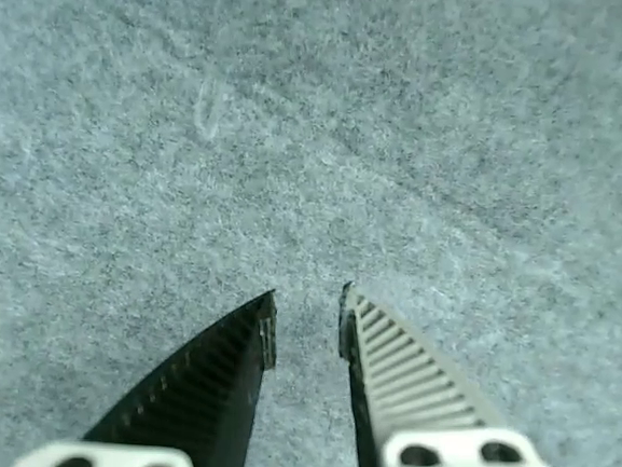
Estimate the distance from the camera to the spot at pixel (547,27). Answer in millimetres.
142mm
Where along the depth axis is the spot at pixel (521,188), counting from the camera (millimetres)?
157mm
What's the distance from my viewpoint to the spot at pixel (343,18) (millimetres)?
142mm
